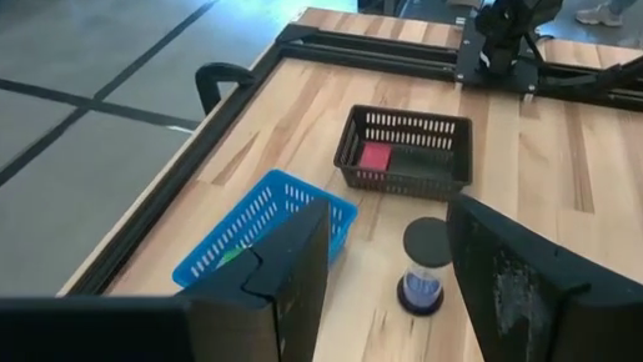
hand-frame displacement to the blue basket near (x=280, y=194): left by 9.7cm / down by 15.7cm / forward by 31.3cm
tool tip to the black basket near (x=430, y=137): 43.4cm
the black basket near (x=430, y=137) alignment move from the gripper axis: right by 8.6cm / down by 12.2cm
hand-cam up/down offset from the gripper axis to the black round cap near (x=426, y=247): down by 13.9cm
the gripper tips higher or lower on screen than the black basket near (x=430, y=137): lower
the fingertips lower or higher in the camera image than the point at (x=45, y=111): lower
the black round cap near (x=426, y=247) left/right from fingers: right by 4.6cm
